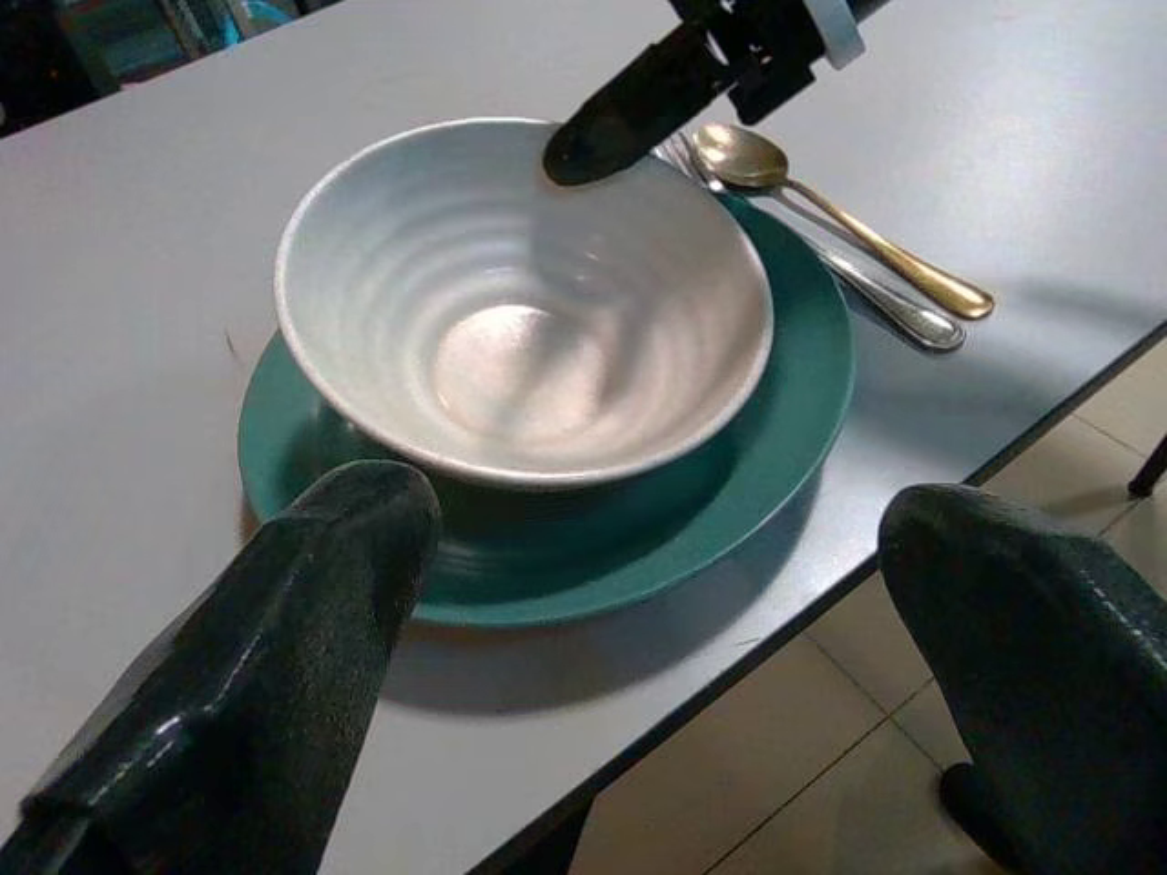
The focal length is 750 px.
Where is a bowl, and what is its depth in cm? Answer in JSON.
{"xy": [516, 329], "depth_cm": 29.2}
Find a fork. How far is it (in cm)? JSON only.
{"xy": [930, 329], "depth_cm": 28.9}
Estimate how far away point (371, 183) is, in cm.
25.5
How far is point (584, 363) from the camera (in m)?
0.28
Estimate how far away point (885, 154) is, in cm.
37.1
